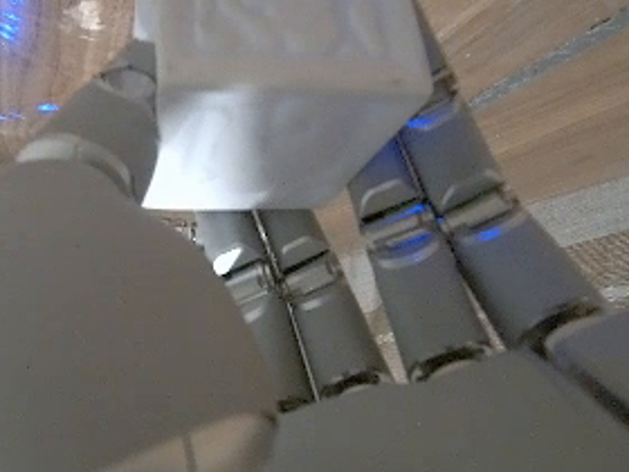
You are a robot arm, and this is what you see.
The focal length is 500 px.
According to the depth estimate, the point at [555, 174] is 51.5 cm from the camera.
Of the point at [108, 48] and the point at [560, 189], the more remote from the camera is the point at [560, 189].
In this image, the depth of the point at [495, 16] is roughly 27.8 cm.
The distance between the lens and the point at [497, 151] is 45.2 cm.
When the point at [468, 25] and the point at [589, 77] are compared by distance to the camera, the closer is the point at [468, 25].
